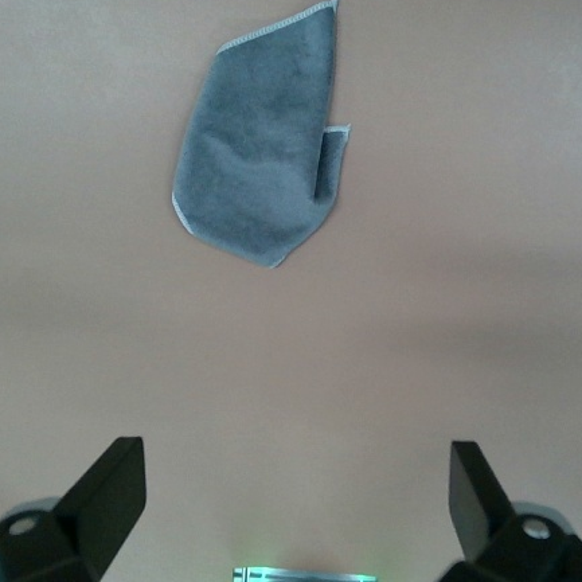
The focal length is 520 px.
What is the full left/right, up/down, forward/back move of the jaws toward the towel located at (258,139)? Use metres. left 0.07 m; up 0.14 m; forward 0.41 m
